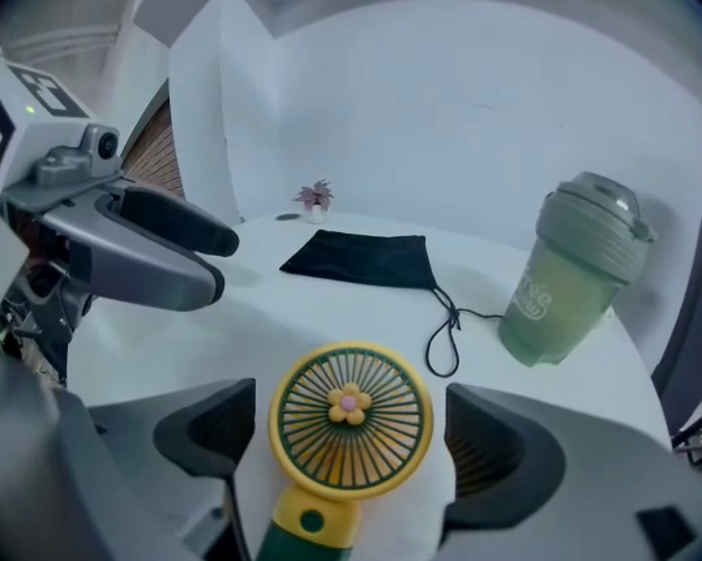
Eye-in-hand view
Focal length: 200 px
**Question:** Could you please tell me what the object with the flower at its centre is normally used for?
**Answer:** It is normally used to blow air and keep a person cool.

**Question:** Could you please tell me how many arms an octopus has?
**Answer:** An octopus has eight arms.

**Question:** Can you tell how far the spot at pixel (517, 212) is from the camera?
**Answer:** It's about 36.3 centimeters away.

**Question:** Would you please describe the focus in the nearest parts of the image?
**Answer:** Somewhat soft and blurry.

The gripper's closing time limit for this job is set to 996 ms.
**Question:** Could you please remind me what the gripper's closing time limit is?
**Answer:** 996 ms.

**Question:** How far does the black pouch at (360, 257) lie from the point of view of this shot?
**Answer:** The black pouch at (360, 257) sits about 27.5 centimeters away.

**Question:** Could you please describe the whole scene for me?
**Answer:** A yellow and green handheld fan sits between the jaws of a gripper at a white table. Behind it are a black drawstring pouch, a green tumbler and a small potted plant, with a pale wall in the background. Another grey gripper reaches in from the left.

